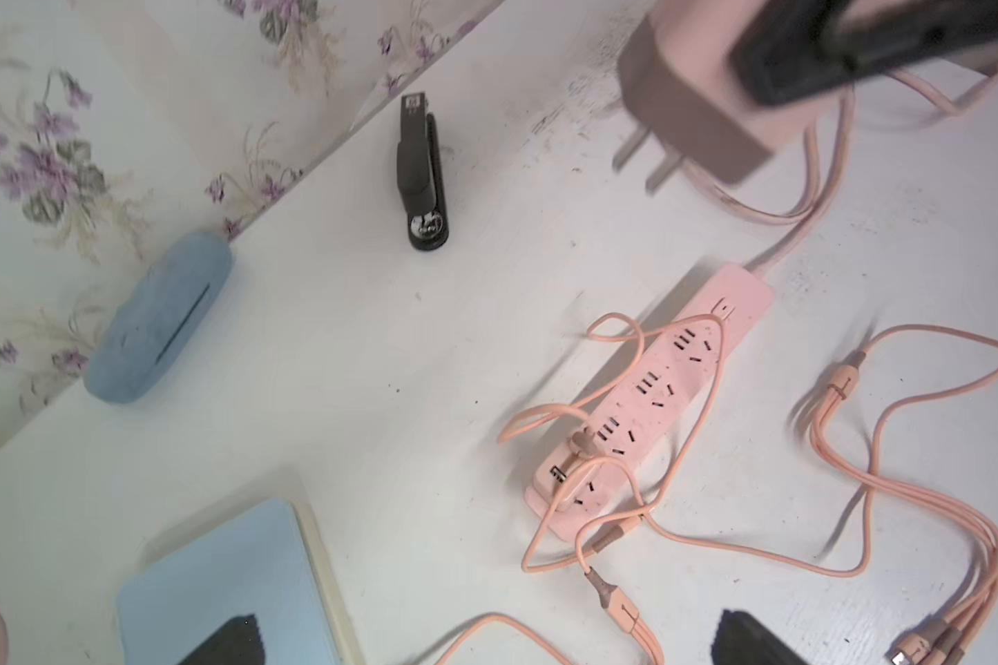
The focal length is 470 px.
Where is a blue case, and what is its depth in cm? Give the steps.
Position in the image: (157, 318)
Opposite edges: (129, 296), (189, 338)
Span in the image = √((189 − 129)² + (338 − 296)²) = 73 px
Actual span ≈ 6.0 cm
Distance from the camera = focal length × actual span ÷ span in the image = 470 × 6.0 ÷ 73 = 38.6 cm
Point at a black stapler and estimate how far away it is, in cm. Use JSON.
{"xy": [423, 183], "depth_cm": 37.2}
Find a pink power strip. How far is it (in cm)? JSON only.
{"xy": [660, 398], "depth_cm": 32.0}
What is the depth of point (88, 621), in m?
0.340
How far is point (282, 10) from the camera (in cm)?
41.1
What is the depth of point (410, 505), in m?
0.341
